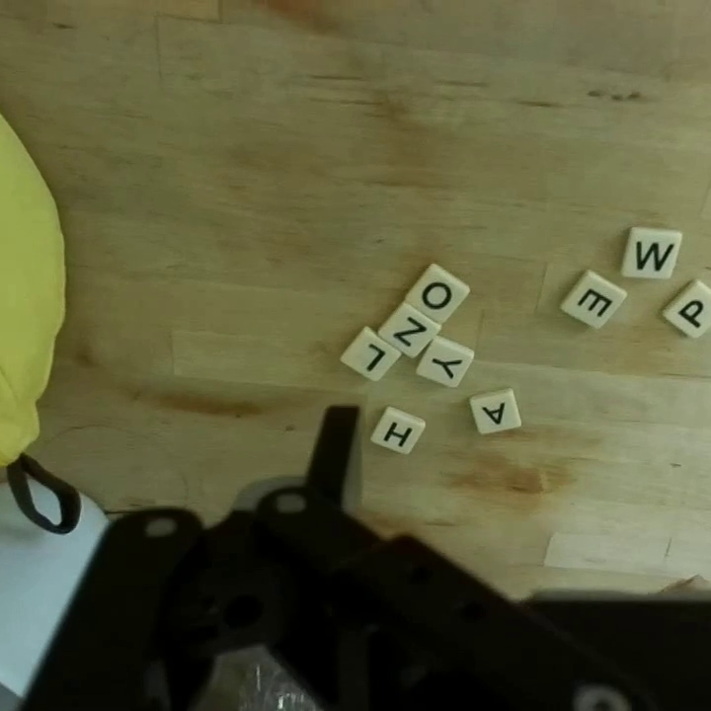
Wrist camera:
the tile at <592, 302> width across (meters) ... 0.02
